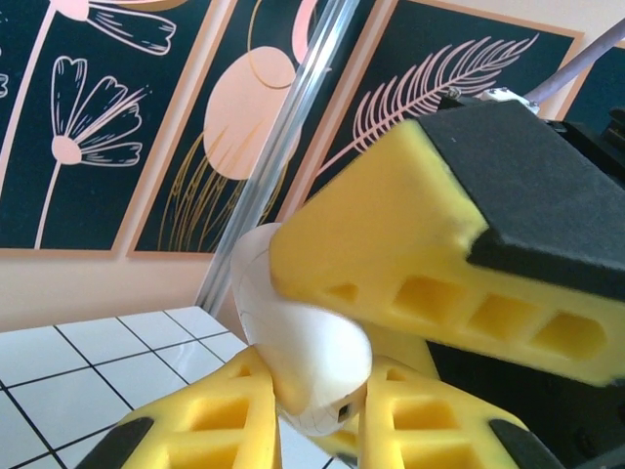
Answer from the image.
[request] For this image, determine the depth of pixel (229, 300). Answer in a sentence.
[reply] It's about 84.1 cm away.
[request] camera distance: pixel (282, 391) less than pixel (449, 376)?
[reply] yes
[request] How far into the scene is the charging case at (308, 365), counting from the camera? Answer in a sentence.
[reply] The camera is 7.1 cm from the charging case at (308, 365).
[request] From the camera's point of view, which is nearer: pixel (312, 415) or pixel (350, 104)? Tell me briefly.
[reply] Pixel (312, 415).
[request] Quick one: depth of pixel (616, 167)? Tell me briefly.
[reply] 8.8 cm, roughly.
[request] depth of pixel (543, 135)
Tell me briefly.
[reply] Somewhere near 7.6 cm.
[request] What's the spatial distance between pixel (350, 104) and the charging case at (308, 365)? Tell me briefly.
[reply] ~74.2 cm
